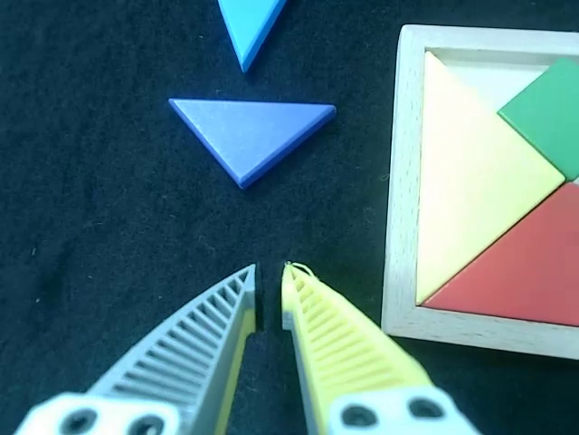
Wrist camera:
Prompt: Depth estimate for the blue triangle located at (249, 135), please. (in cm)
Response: ~15.4cm

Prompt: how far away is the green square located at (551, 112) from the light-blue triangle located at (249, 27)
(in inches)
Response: ~4.7in

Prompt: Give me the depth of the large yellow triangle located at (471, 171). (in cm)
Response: ~14.8cm

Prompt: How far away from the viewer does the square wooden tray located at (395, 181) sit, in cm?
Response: ~15.1cm

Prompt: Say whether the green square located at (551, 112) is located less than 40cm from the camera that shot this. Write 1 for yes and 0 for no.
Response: 1

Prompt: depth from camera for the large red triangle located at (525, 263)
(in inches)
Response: ~5.5in

